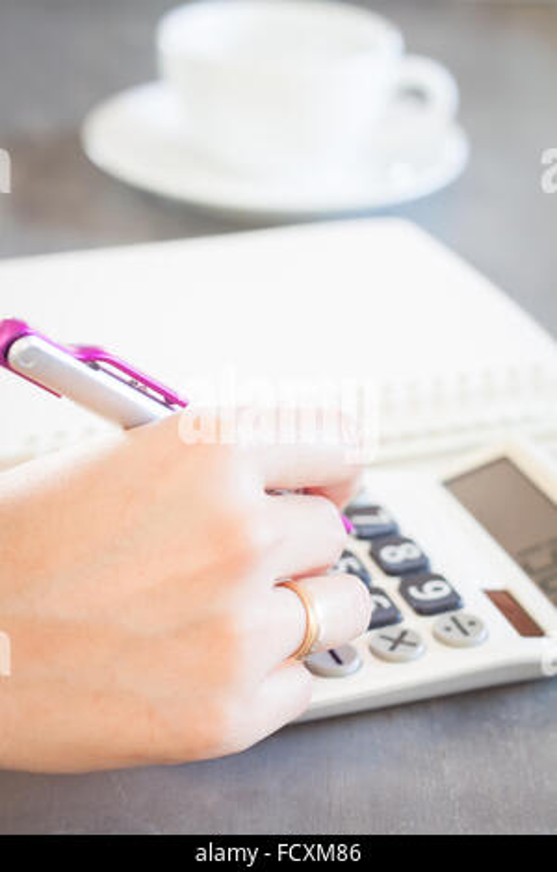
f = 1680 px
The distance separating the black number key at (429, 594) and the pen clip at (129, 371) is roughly 10.4 centimeters.
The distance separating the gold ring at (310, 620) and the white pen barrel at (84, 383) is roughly 7.7 centimeters.
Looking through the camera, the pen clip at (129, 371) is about 40.0 centimeters away.
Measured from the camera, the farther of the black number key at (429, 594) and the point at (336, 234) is the point at (336, 234).
